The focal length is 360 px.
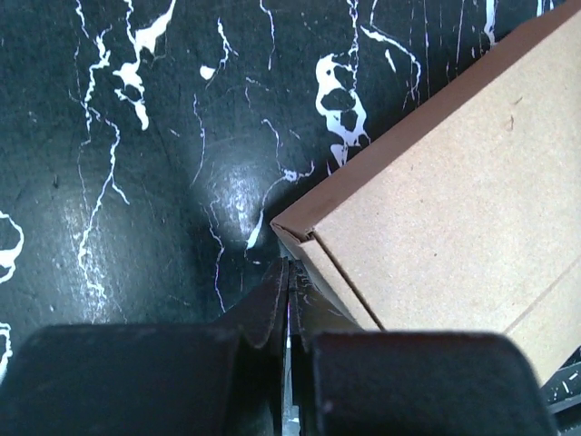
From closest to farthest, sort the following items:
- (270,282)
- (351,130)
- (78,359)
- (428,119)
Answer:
(78,359) → (270,282) → (428,119) → (351,130)

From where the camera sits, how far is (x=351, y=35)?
0.169 meters

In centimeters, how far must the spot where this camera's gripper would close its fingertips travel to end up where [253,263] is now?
2.3

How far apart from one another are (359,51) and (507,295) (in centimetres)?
13.1

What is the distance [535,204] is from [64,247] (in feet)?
0.642

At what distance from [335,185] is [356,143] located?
1.68 inches

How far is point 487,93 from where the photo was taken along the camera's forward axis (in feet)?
0.435

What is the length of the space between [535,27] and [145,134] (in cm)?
18.0

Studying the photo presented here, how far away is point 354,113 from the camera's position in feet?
0.569

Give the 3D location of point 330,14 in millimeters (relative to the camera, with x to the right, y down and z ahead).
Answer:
(18, -98, 165)

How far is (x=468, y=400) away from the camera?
31 mm

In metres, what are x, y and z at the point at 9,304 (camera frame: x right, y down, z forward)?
(-0.111, 0.033, 0.138)

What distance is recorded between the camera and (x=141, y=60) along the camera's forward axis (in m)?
0.144

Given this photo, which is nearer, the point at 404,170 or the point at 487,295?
the point at 404,170

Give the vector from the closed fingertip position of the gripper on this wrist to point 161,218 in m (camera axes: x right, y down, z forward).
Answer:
(-0.054, -0.021, 0.003)

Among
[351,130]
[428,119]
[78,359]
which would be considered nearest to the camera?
[78,359]

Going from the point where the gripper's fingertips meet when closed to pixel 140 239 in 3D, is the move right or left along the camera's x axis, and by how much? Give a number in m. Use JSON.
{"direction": "left", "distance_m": 0.063}

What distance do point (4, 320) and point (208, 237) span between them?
0.085 metres

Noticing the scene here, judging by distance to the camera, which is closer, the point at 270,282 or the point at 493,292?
the point at 270,282

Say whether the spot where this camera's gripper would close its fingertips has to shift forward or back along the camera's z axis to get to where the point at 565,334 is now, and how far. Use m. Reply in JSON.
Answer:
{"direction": "forward", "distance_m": 0.022}

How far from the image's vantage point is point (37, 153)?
0.447ft

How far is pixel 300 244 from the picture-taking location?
0.122m

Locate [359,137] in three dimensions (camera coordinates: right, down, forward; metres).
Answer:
(0.034, -0.042, 0.176)

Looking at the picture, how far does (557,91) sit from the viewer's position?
143mm

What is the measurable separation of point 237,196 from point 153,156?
39mm

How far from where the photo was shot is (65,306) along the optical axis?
0.144 metres

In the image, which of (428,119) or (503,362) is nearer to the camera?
(503,362)
